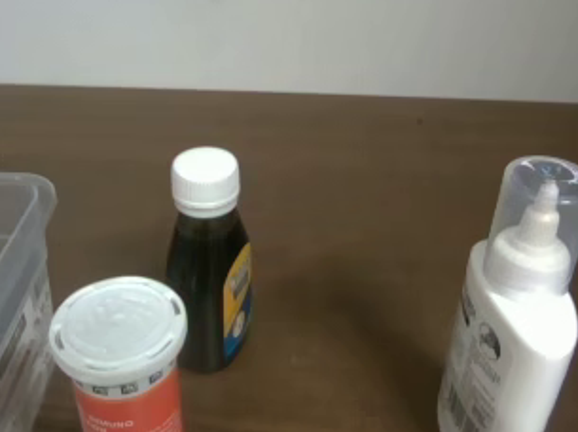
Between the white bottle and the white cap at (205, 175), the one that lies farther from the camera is the white cap.
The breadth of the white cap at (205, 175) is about 29 mm.
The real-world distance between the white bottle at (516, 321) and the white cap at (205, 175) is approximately 132 mm.
